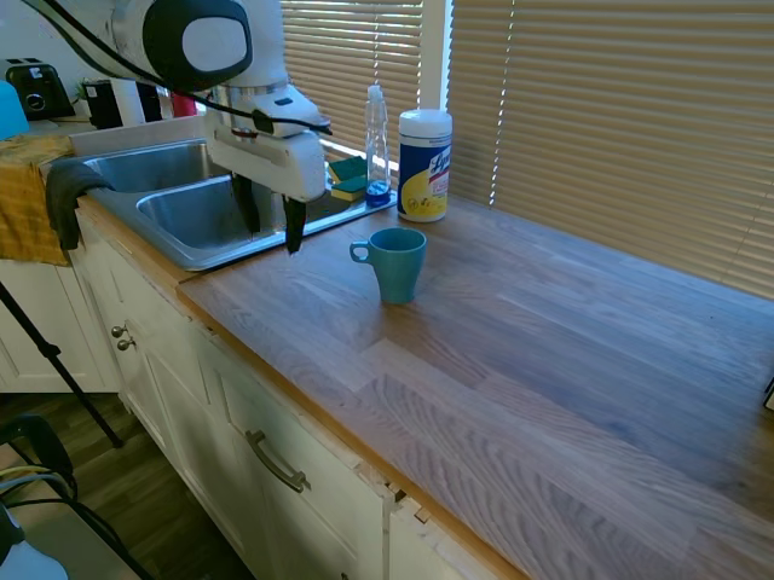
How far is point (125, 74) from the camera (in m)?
0.477
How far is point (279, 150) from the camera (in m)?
0.553
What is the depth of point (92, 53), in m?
0.473
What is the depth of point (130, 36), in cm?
42.3
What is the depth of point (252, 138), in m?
0.561
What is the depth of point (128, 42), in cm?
42.7
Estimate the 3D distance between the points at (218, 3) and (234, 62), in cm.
4.9
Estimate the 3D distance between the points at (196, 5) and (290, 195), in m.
0.221
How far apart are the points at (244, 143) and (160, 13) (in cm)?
19.4
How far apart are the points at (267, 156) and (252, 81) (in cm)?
8.7
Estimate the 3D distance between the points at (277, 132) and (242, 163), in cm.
11.8
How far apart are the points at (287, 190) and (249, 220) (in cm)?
13.3
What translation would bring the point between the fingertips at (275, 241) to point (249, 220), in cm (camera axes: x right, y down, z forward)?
-3.7, -3.0, 0.1
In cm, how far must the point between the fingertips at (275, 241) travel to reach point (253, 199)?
6.4
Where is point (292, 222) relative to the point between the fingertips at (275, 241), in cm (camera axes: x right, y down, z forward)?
3.7, -1.6, -6.7
